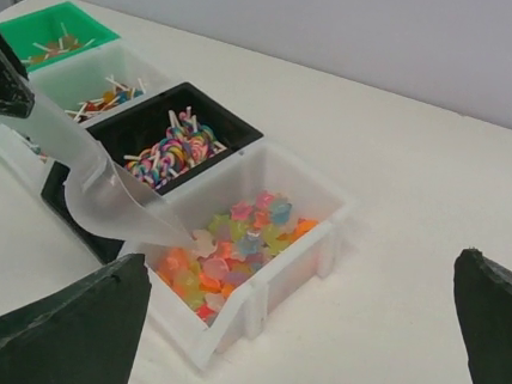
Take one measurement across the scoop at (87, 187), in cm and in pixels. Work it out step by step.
Actual span ≈ 4.1 cm
Endpoints: (68, 209), (112, 160)
Span in pixels = √((112 − 68)² + (209 − 160)²) = 66 px
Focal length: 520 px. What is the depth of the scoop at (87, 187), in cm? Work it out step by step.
Distance = focal length × actual span ÷ span in pixels = 520 × 4.1 ÷ 66 = 32.3 cm
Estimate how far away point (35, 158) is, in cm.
50.5
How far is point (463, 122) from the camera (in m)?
0.662
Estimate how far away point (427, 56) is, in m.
0.638
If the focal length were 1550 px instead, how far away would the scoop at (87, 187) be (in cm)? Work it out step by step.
Distance = focal length × actual span ÷ span in pixels = 1550 × 4.1 ÷ 66 = 96.3 cm
